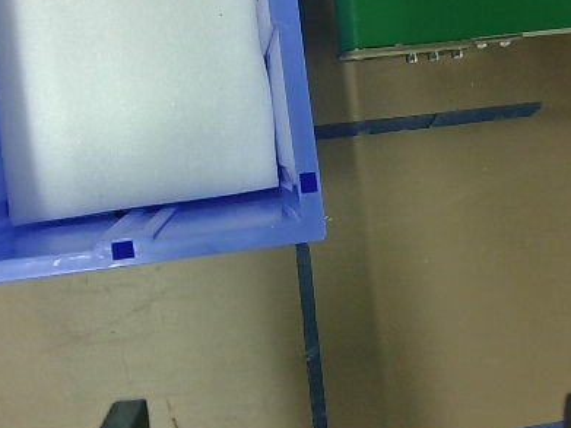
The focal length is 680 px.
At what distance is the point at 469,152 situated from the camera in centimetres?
48.3

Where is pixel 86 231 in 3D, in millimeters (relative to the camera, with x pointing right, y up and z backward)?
(-119, -10, -410)

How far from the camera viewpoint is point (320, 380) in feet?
1.630

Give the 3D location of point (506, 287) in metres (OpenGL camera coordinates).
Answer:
(0.162, -0.053, -0.497)

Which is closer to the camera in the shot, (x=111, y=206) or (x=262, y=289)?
(x=111, y=206)

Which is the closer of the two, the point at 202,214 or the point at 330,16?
the point at 202,214

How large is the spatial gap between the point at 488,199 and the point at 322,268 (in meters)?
0.131

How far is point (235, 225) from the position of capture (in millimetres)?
354

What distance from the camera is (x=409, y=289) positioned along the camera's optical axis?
0.493 metres

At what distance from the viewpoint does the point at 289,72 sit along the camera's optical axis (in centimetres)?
33.1

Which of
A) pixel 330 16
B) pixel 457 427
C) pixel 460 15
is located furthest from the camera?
pixel 457 427

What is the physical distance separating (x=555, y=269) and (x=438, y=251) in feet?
0.292

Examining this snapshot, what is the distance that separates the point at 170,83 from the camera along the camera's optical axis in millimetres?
428

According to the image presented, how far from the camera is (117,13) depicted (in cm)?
42.1

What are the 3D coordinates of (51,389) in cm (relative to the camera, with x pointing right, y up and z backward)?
(-16.3, -12.2, -48.6)

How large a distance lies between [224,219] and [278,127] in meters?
0.074

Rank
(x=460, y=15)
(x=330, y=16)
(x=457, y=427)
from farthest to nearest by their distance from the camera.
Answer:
(x=457, y=427) > (x=330, y=16) > (x=460, y=15)

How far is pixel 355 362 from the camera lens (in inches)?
19.55

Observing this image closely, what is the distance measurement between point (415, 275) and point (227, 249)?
7.77 inches

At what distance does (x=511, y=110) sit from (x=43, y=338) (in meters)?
0.369

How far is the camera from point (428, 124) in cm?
47.8

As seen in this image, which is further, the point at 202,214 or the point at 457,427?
the point at 457,427

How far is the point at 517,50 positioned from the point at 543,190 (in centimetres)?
10.4
